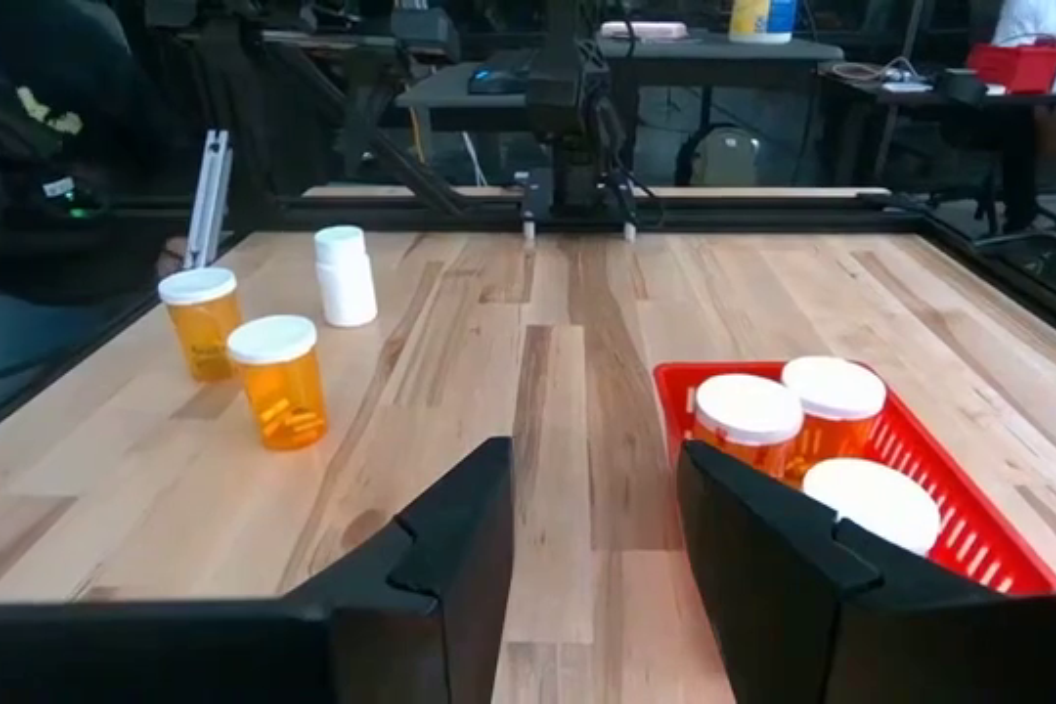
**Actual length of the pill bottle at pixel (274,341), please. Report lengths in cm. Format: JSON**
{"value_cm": 7}

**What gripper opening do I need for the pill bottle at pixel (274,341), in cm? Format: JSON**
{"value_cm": 4}

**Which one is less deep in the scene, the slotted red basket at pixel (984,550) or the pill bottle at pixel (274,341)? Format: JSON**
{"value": "slotted red basket"}

